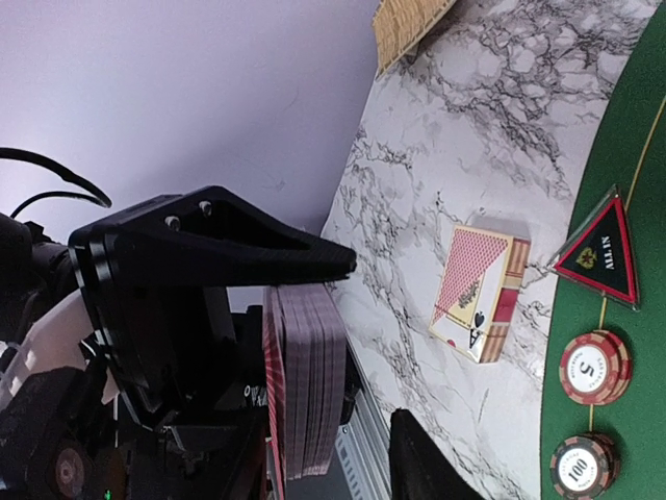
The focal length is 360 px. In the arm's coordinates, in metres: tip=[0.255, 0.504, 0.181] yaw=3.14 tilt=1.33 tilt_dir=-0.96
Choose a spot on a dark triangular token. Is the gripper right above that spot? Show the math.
Dark triangular token: at (595, 257)
Going straight down, the gripper lands at: (328, 429)
Offset right in the picture ≈ 0.021 m
Offset up in the picture ≈ 0.071 m
Picture right, in the arm's axes = (cos(yaw), sin(yaw)) = (cos(3.14), sin(3.14)) = (-1.000, 0.002)
Picture up, in the arm's axes = (-sin(yaw), cos(yaw)) = (-0.002, -1.000)
Move = offset right × picture right + offset up × picture up = 0.021 × (-1.000, 0.002) + 0.071 × (-0.002, -1.000) = (-0.021, -0.071) m
Goal = tip + move = (0.255, 0.504) + (-0.021, -0.071) = (0.234, 0.433) m
Distance to move = √((-0.021)² + (-0.071)²) = 0.074 m
Lined up (within 0.02 m)? 0.074 ≥ 0.02, so no
